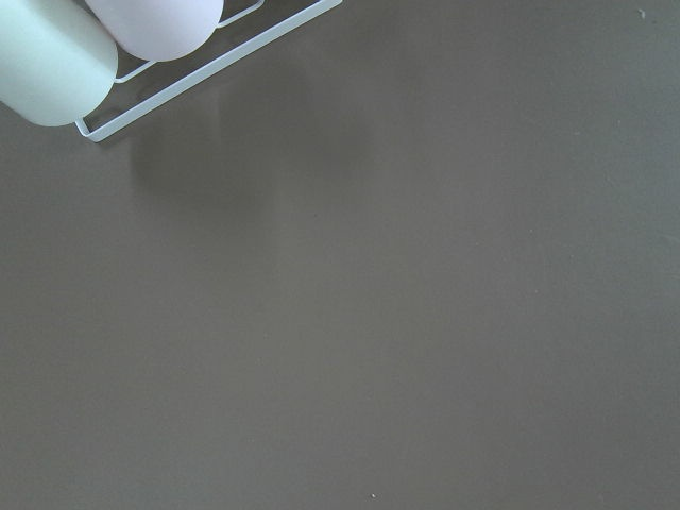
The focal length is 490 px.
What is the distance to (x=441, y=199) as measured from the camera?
14.50 inches

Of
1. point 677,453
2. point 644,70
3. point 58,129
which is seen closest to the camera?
point 677,453

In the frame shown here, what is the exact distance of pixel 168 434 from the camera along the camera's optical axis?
367 millimetres

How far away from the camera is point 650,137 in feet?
1.188

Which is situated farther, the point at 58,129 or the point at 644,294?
the point at 58,129

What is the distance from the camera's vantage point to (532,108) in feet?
1.212

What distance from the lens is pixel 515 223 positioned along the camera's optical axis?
14.30 inches

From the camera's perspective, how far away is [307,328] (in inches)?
14.45

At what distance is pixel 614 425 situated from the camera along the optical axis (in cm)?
34.8

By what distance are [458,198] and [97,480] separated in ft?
1.122

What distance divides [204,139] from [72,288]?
15.3 cm

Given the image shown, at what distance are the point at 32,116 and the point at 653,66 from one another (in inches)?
16.84

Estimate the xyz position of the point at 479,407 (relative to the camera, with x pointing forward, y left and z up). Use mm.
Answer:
(355, -100, -107)

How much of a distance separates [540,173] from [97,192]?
1.111 ft

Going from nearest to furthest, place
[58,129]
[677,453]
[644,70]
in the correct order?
[677,453], [644,70], [58,129]

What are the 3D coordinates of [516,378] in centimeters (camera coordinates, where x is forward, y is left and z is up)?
(35.4, -12.6, -8.7)

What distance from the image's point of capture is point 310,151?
378 millimetres

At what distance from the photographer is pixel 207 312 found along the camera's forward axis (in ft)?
1.224

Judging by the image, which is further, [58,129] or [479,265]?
[58,129]

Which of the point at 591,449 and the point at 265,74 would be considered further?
the point at 265,74

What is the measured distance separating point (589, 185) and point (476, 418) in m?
0.188

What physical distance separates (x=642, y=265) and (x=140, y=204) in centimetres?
37.6

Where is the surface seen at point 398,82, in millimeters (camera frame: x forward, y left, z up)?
(378, -45, 134)
